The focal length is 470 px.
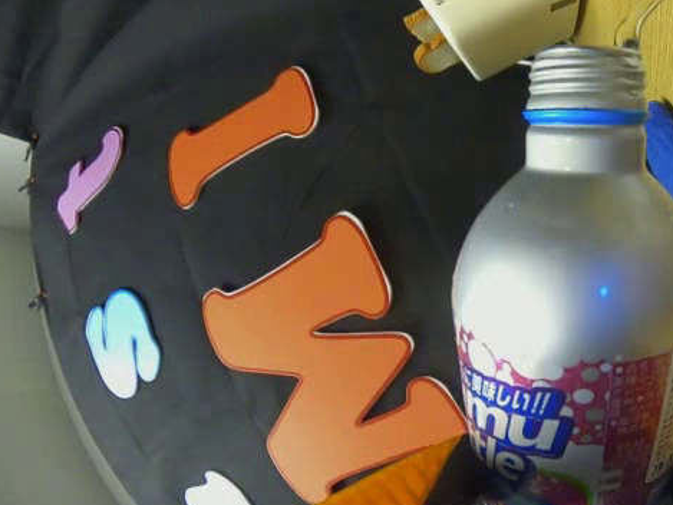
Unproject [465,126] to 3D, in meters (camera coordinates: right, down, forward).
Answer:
(0.151, -0.179, 0.539)

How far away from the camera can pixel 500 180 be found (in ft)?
1.750

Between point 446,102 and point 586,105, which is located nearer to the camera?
point 586,105

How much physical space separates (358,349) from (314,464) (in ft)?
0.645

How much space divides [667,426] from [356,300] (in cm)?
49.9

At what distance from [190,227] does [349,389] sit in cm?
40.0

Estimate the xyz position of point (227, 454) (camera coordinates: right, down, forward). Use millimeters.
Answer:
(-214, 344, 671)

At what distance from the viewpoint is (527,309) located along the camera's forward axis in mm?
84

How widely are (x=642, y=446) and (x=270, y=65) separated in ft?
2.249

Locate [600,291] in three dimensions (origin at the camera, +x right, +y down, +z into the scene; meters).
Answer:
(0.049, 0.009, 0.075)

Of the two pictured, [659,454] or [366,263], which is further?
[366,263]

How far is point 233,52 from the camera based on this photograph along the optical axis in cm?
65.7

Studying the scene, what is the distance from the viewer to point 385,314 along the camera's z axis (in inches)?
22.36

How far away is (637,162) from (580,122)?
17mm

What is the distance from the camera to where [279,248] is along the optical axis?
26.22 inches

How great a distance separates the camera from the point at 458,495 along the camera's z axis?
0.368 feet

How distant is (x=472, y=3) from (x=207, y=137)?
0.478m

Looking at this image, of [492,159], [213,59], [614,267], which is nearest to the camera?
[614,267]

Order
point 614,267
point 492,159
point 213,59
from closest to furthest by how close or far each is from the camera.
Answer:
point 614,267 < point 492,159 < point 213,59

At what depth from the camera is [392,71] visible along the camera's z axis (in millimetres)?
562

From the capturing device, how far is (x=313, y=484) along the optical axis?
57.0 cm

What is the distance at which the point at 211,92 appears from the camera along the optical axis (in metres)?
0.687

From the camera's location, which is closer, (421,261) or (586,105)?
(586,105)
